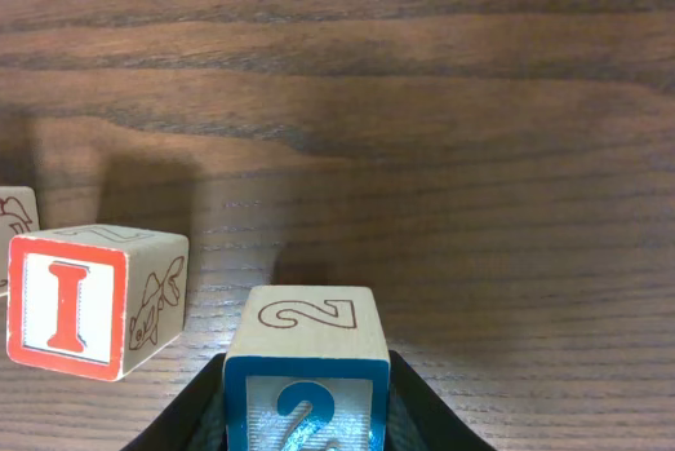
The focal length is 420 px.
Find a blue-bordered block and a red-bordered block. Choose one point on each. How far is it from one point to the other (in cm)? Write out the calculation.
Blue-bordered block: pixel (307, 357), depth: about 7.3 cm
Red-bordered block: pixel (66, 277), depth: about 9.1 cm
Offset across the image: about 5.4 cm
Depth offset = 9.1 - 7.3 = 1.8 cm
Distance = sqrt(offset across the image^2 + depth offset^2) = sqrt(5.4^2 + 1.8^2) = 5.7 cm
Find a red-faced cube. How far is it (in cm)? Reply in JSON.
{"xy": [98, 273], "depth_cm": 8.9}
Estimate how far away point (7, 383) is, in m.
0.13
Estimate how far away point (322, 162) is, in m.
0.11
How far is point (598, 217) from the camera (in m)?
0.10
